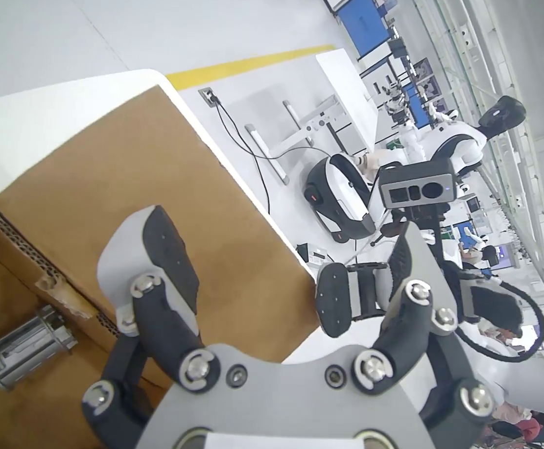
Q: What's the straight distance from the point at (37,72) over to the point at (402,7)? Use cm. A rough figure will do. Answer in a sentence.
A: The straight-line distance between the point at (37,72) and the point at (402,7) is 680 cm.
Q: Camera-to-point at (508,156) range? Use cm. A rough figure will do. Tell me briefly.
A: The depth of the point at (508,156) is 470 cm.
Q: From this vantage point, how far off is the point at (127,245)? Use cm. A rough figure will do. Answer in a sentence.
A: The z-distance from the camera to the point at (127,245) is 9 cm.
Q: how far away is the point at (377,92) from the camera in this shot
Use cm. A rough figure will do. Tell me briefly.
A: The camera depth at the point at (377,92) is 223 cm.
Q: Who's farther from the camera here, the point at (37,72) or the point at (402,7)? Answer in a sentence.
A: Depth comparison of the point at (37,72) and the point at (402,7): the farther is the point at (402,7).
